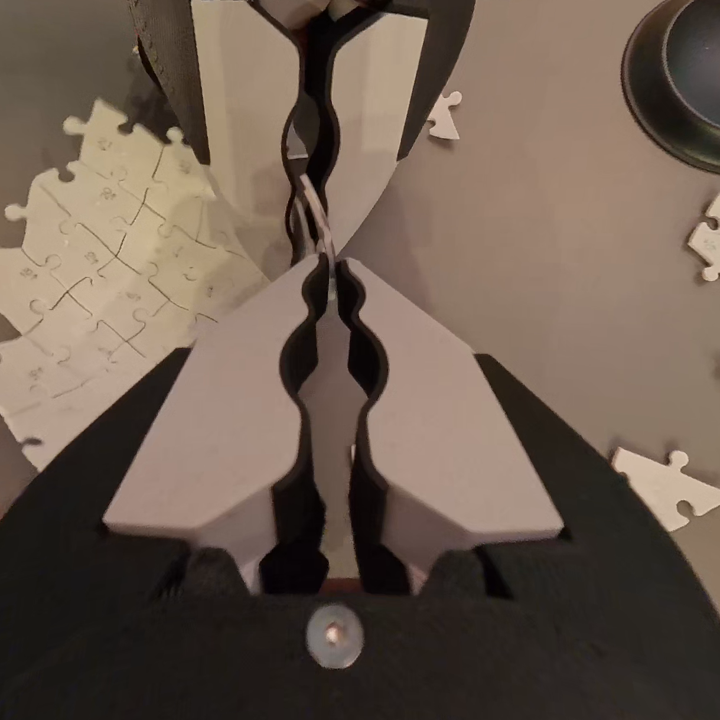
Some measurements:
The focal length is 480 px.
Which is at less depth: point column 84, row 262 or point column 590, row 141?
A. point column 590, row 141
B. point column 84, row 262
B

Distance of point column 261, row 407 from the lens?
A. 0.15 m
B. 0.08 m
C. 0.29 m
B

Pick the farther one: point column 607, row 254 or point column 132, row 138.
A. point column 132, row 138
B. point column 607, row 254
B

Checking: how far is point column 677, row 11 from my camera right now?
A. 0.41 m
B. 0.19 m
B

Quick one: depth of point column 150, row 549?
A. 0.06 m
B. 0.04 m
A

